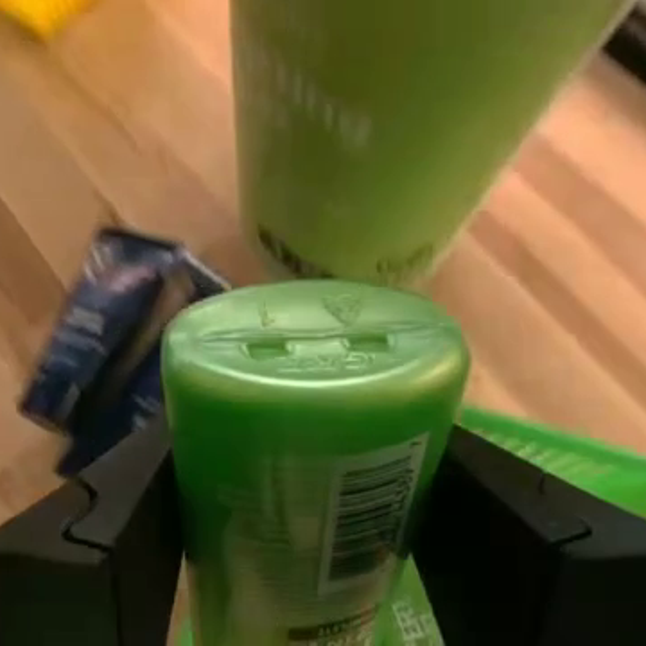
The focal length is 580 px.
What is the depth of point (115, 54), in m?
0.329
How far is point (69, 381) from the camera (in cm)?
24.4
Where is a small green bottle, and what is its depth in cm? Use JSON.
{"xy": [313, 451], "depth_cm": 6.5}
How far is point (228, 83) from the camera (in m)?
0.322
